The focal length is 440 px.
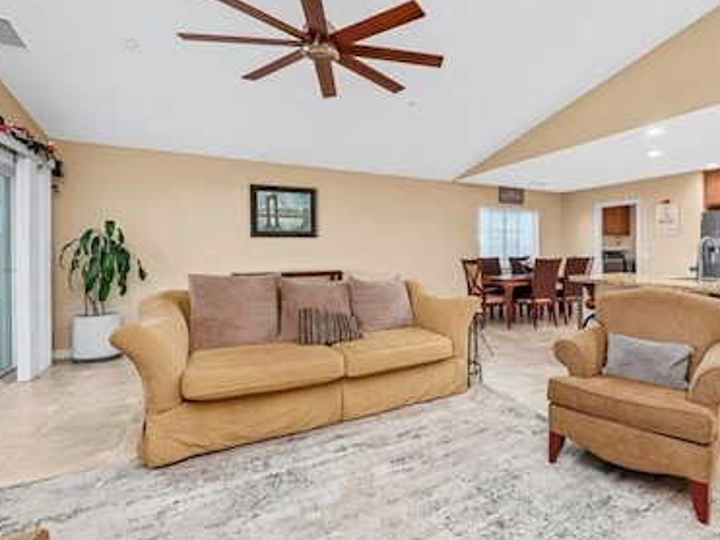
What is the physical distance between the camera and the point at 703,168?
4.73m

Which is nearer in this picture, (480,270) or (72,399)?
(72,399)

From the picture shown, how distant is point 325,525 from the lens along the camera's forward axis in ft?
6.50

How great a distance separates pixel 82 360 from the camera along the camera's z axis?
5.01 m

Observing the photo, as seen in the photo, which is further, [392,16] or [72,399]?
[72,399]

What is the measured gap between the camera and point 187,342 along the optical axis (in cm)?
313

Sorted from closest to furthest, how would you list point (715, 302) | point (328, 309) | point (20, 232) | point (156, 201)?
1. point (715, 302)
2. point (328, 309)
3. point (20, 232)
4. point (156, 201)

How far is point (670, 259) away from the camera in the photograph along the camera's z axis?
548 centimetres

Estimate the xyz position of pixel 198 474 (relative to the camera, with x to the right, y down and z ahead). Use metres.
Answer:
(-0.76, 1.04, 2.54)

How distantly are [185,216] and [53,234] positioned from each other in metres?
1.17

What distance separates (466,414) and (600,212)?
5632 millimetres

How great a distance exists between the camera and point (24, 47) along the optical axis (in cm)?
373

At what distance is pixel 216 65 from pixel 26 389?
9.98ft

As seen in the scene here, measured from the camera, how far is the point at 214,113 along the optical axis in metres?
4.63

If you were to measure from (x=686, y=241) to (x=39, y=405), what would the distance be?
7.04 meters

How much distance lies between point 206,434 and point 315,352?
724mm

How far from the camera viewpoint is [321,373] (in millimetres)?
2858

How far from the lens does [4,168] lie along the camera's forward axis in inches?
172

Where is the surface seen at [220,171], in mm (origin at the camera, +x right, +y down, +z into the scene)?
(-1564, -1211, 5731)

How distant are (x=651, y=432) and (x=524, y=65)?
10.7 feet

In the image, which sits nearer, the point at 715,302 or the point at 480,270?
the point at 715,302

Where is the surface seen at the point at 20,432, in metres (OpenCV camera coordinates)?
(-2.01, 0.99, 3.31)

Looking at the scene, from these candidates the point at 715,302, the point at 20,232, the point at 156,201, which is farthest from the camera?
the point at 156,201
